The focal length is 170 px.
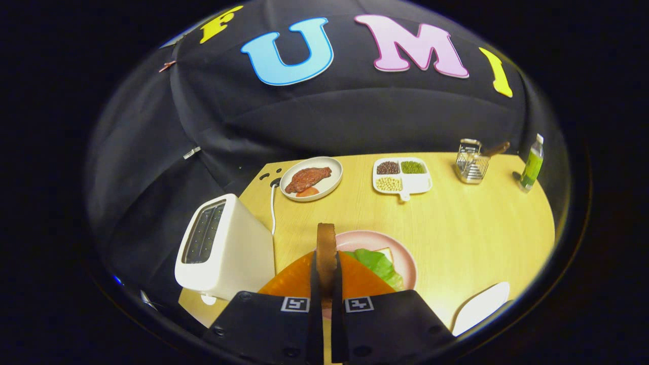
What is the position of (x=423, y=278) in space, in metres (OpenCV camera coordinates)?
(0.172, 0.186, 0.225)

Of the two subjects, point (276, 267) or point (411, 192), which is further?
point (411, 192)

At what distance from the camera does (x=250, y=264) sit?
0.224 m

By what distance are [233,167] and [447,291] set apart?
1029 millimetres

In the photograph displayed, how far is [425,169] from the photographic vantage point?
0.423m

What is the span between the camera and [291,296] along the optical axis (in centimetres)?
7.3

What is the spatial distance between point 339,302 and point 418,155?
0.559m

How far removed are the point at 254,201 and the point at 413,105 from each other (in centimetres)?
64.2

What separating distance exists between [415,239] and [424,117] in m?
0.439

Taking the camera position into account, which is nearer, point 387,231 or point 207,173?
point 387,231

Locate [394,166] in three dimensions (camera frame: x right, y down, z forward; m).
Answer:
(0.196, -0.081, 0.474)

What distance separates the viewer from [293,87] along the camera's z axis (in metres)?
0.451

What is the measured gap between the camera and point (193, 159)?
649 mm

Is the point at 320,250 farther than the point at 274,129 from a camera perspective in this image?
No

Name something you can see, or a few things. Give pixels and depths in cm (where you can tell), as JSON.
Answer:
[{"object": "white toaster", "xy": [225, 249], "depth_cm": 18.6}, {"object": "toaster cord", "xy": [272, 207]}, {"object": "metal rack", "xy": [472, 162]}, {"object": "green bottle", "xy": [532, 165]}, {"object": "white tray", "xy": [481, 306]}, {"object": "pink plate", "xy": [401, 251], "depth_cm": 26.8}]

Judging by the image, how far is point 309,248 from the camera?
0.341 meters

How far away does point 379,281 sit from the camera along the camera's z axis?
0.292 ft

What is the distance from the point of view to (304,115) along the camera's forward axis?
535mm
